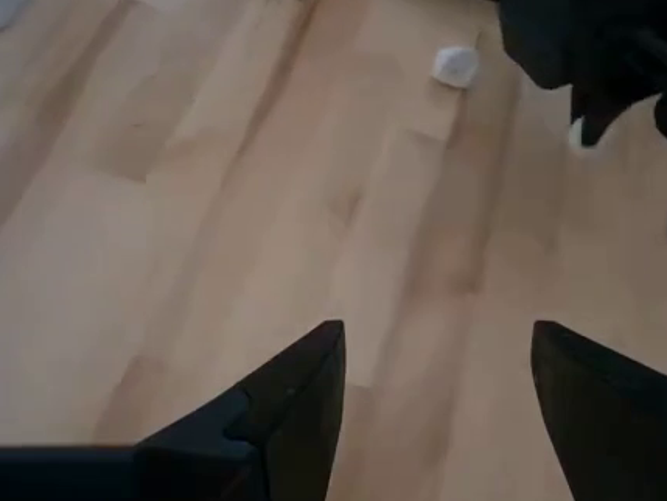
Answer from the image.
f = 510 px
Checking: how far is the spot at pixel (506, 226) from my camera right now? 340 mm
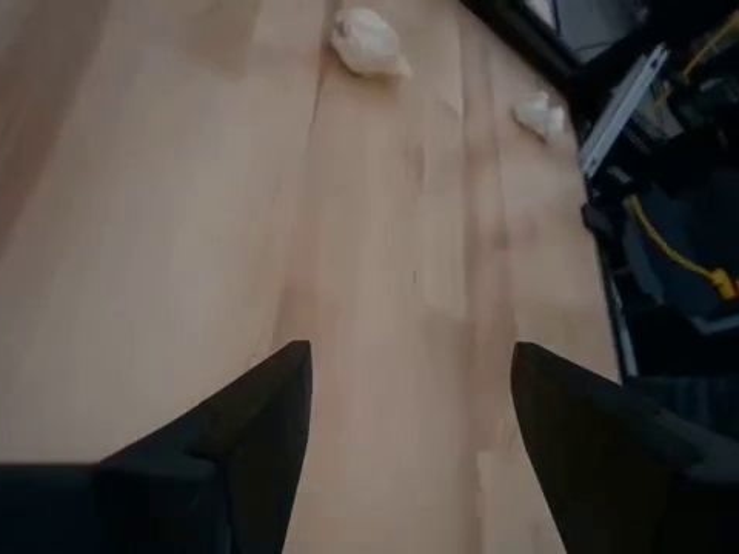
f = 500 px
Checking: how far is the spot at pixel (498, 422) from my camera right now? 308 mm
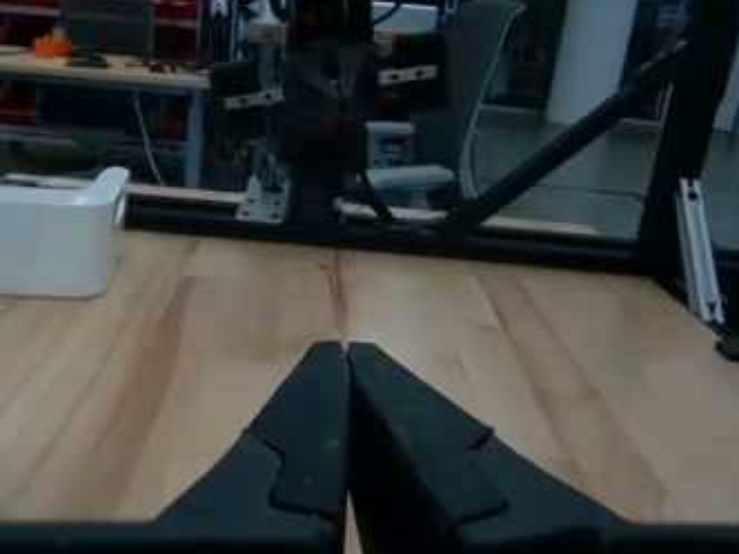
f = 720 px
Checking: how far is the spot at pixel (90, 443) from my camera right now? 389 mm
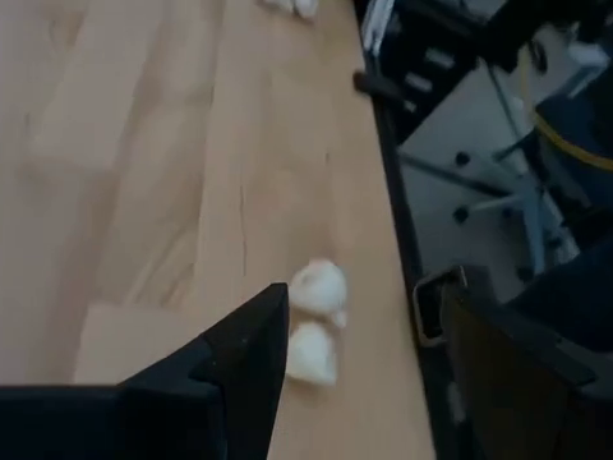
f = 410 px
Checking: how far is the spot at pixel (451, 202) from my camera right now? 1849 mm
